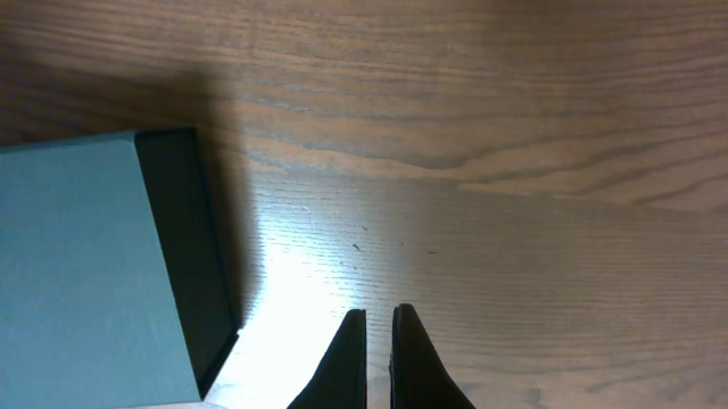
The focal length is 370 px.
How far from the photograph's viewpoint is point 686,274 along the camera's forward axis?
30.9cm

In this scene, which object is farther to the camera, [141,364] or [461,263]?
[461,263]

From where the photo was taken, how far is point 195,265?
261 mm

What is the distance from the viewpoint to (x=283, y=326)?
327mm

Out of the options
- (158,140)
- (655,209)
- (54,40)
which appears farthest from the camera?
(655,209)

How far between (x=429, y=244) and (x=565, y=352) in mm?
163

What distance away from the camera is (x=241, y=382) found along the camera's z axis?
34.1cm

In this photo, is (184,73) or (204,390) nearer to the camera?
(204,390)

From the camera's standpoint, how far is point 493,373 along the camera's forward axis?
13.17 inches

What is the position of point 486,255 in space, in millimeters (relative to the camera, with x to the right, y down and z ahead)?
(105, 44, 308)

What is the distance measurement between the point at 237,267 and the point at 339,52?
194 millimetres

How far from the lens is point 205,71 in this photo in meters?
0.278

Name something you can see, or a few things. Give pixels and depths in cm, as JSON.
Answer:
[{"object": "container", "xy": [68, 261], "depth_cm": 22.7}]

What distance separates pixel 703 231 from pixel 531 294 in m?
0.146

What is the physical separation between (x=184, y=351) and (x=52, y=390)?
100 mm

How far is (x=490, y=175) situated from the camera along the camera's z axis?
29.3cm

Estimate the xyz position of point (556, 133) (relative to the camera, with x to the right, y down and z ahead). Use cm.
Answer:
(15.2, -5.4, 28.4)

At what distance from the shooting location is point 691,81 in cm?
27.3
